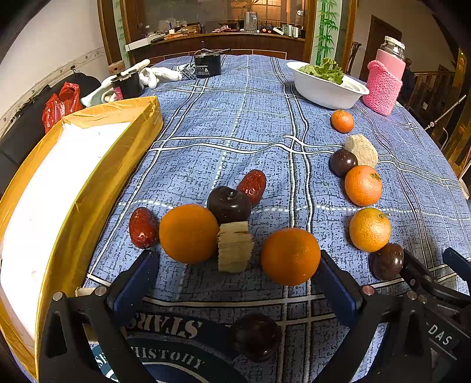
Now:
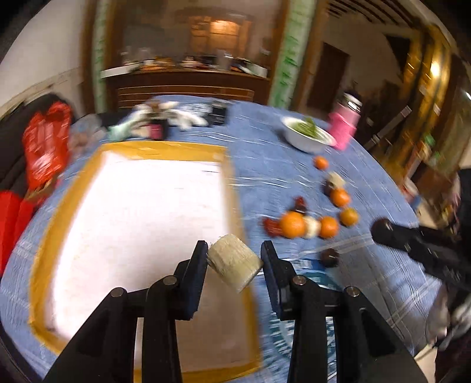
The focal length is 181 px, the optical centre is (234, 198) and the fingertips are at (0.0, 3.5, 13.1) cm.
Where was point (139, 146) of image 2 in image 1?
[90, 113]
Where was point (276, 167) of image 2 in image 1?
[252, 121]
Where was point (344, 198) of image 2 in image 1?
[370, 187]
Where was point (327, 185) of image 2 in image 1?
[343, 157]
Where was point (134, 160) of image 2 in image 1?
[84, 128]
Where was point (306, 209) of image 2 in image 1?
[251, 203]
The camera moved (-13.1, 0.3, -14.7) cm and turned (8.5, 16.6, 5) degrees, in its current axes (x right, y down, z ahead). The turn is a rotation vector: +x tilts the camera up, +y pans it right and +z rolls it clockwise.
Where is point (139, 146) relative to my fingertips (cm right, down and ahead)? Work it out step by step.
Same point in image 1: (90, 113)
Lens distortion: too large to triangulate
Depth by eye ≈ 27.7 cm
Right of the camera ≈ -16.8 cm
Down from the camera ≈ -9.1 cm
Offset = (right, down, depth) - fingertips = (-16.8, -9.1, 27.7) - (0.0, 3.5, 13.1) = (-16.8, -12.6, 14.6) cm
If I closed now, would that point be between the fingertips? no
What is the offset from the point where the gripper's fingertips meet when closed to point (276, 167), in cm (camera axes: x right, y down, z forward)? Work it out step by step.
Same point in image 1: (252, 121)
Lens distortion: small
With the camera's turn undone = (252, 121) rotated by (-8.5, -16.6, -5) degrees = (194, 151)
Shift in x = 194 - 276 = -82 px
Pixels from centre = 194 - 234 = -40 px
Depth = (focal length · move right - pixels from centre · move ahead) / shift = (181 · (-13.1) - (-40) · (-14.7)) / (-82) = (-2371.1 - 588) / (-82) = -2959.1 / (-82) = 36.1 cm
Right of the camera ≈ 8.7 cm
Down from the camera ≈ -6.3 cm
Offset = (right, down, depth) - fingertips = (8.7, -6.3, 36.1) - (0.0, 3.5, 13.1) = (8.7, -9.8, 23.0) cm
If I closed now, would that point be between the fingertips? no
